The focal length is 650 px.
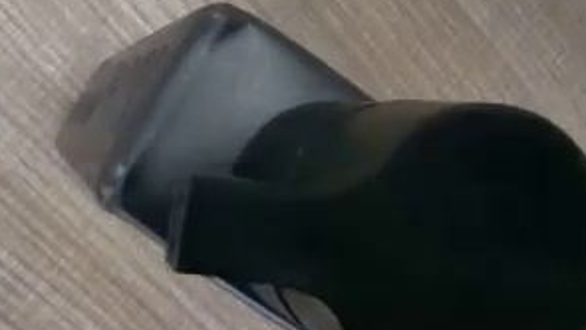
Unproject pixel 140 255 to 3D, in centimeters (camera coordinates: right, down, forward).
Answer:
(-4.4, 2.6, 18.2)

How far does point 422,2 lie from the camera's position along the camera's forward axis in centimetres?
21.6

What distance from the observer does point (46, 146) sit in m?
0.168

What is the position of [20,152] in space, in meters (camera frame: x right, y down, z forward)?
(-0.073, -0.004, 0.166)

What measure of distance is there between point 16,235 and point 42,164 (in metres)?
0.021

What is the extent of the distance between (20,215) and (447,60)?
14.2 centimetres

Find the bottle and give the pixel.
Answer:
(199,112)

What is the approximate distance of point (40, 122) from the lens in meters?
0.167

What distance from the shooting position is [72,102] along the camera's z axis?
171mm

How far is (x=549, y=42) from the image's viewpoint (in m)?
0.238

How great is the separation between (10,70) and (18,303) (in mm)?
64

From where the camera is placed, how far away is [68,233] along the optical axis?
17.2 centimetres

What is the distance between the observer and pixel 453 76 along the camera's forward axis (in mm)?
223

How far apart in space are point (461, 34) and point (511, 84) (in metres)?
0.025

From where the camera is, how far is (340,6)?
0.670ft
